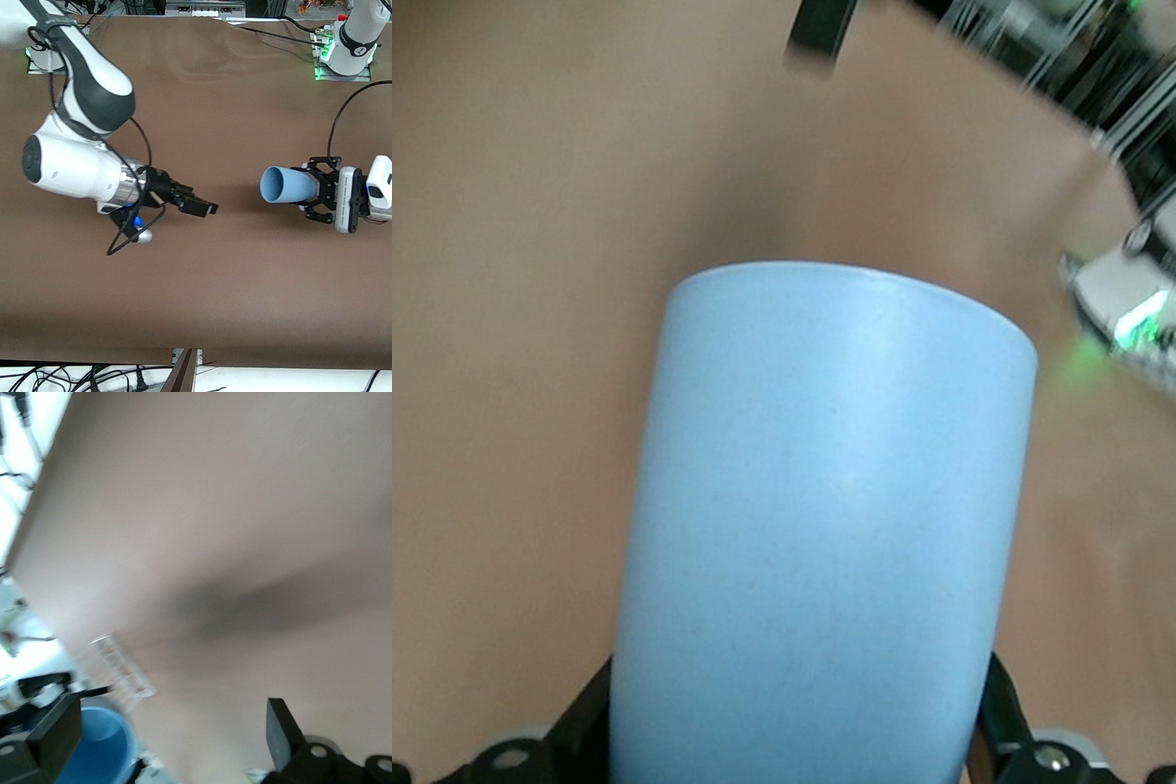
> Of pixel (537, 89) and the light-blue cup at (817, 566), is the latter farther from the camera?
A: No
B: Yes
A: No
> Guess how far pixel (782, 540) is from the lens.
A: 46.6 centimeters
B: 21.6 centimeters
C: 4.6 centimeters
D: 10.0 centimeters
D: 10.0 centimeters
> Pixel (507, 504) is less than 87 centimeters from camera, true?
A: Yes
B: No
A: Yes
> How far into the scene is pixel (786, 127), counting from the camera?
A: 48.3 centimeters
B: 26.5 centimeters
C: 87.8 centimeters
C: 87.8 centimeters
